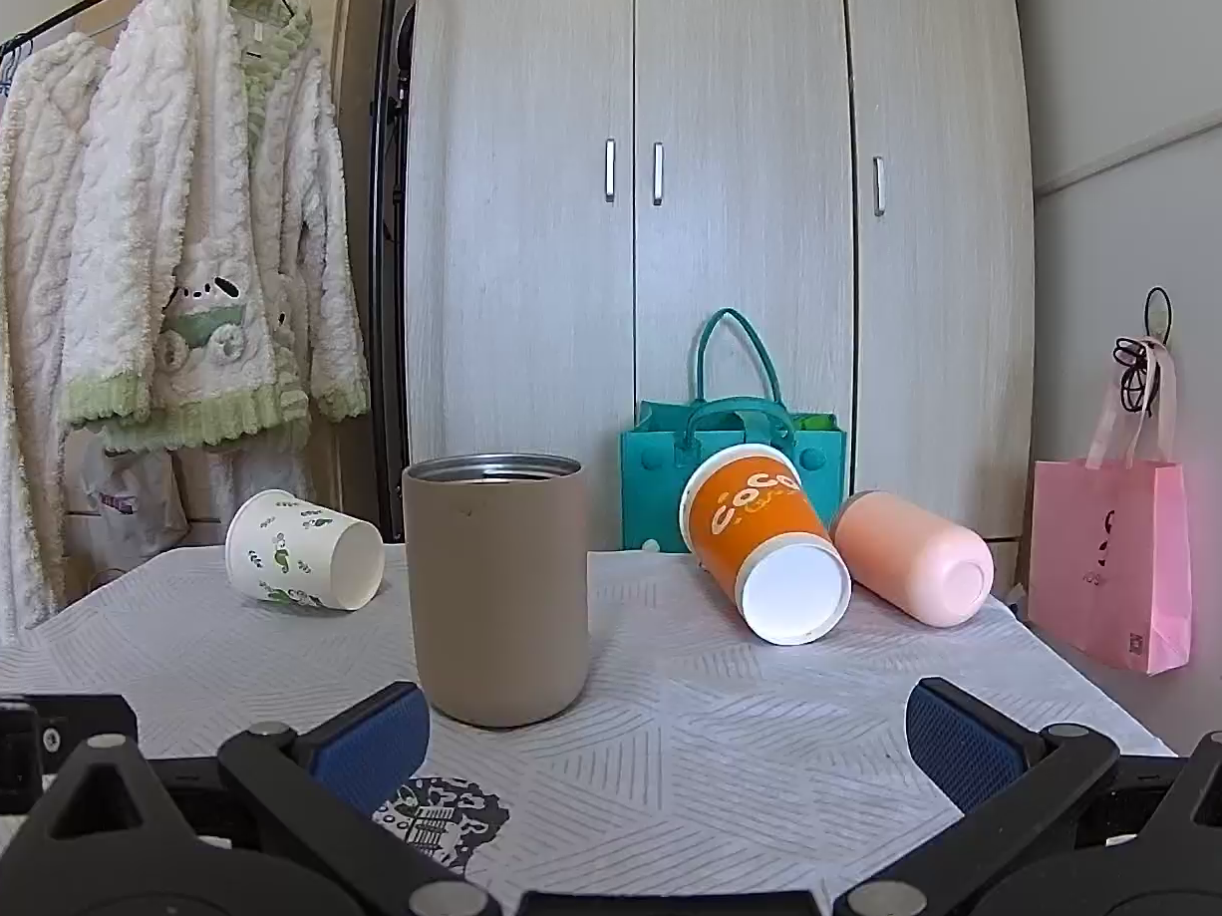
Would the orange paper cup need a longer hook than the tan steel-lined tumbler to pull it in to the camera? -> yes
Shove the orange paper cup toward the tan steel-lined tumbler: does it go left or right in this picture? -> left
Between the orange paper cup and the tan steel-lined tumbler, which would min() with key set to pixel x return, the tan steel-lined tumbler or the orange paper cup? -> the tan steel-lined tumbler
